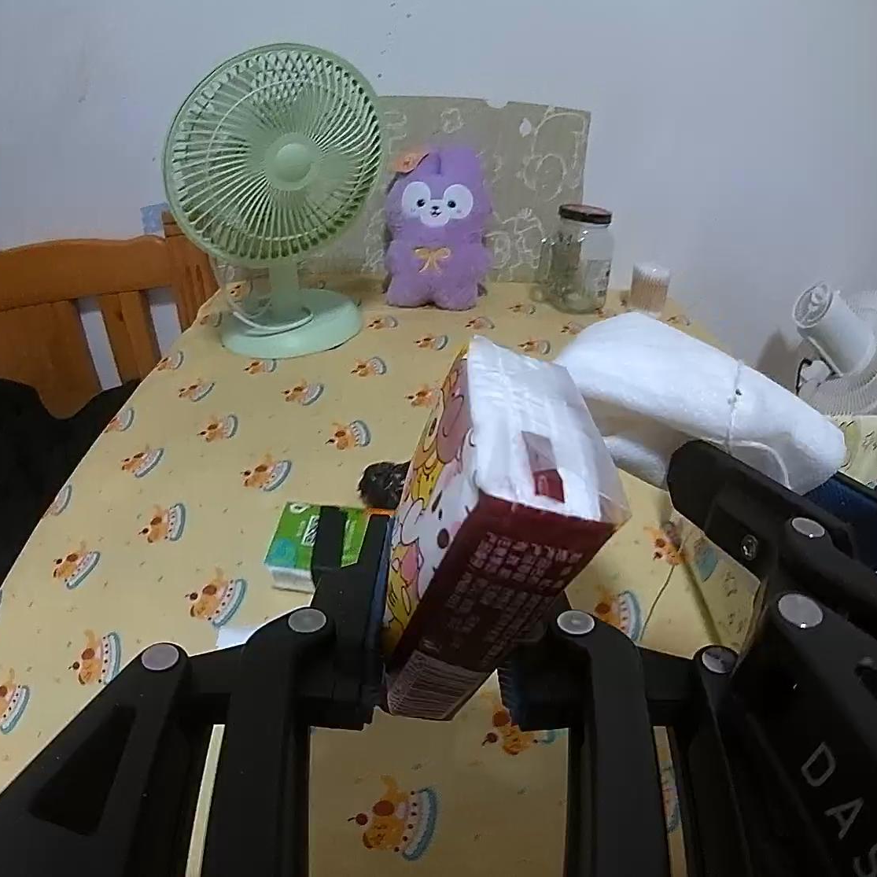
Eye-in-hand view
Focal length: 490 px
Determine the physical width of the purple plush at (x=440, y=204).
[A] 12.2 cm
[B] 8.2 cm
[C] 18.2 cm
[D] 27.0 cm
[A]
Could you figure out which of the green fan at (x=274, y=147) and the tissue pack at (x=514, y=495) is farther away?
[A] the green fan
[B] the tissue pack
[A]
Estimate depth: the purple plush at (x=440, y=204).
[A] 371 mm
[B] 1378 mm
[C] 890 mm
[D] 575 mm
[D]
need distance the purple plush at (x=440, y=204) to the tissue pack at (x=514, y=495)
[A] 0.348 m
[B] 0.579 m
[B]
